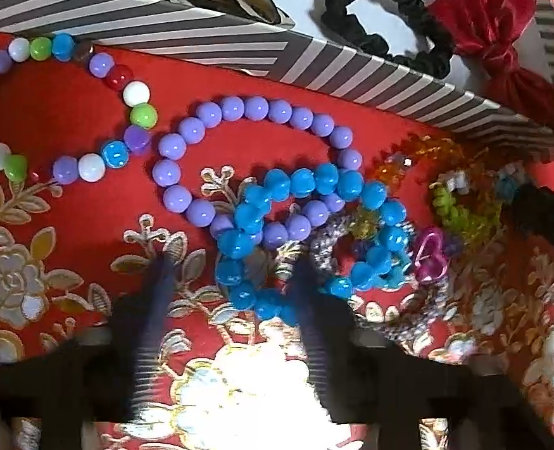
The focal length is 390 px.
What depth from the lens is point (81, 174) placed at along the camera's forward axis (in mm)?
115

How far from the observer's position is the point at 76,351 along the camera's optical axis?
7.4cm

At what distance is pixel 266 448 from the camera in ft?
0.432

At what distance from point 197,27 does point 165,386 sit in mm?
121

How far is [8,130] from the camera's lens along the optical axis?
11.3cm

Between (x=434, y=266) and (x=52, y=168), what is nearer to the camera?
(x=52, y=168)

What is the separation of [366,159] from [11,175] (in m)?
0.134

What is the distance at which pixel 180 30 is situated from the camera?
0.370 ft

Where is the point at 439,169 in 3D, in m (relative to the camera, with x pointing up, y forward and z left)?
(0.023, 0.168, -0.075)

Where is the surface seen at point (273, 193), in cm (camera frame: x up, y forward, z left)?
(1.1, 13.3, 0.1)

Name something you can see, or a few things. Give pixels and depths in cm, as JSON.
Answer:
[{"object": "black scrunchie", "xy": [385, 18], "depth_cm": 17.1}, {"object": "striped box", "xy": [209, 37], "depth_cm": 11.7}, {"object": "red bow", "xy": [494, 30], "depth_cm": 17.3}]

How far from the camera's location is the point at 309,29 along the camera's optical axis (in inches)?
6.11

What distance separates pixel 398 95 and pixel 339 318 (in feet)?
0.303

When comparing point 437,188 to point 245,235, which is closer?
point 245,235

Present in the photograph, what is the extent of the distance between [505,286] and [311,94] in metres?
0.140

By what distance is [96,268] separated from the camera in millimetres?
120

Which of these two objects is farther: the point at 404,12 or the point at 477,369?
the point at 404,12

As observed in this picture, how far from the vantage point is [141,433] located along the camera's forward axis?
11.8 centimetres
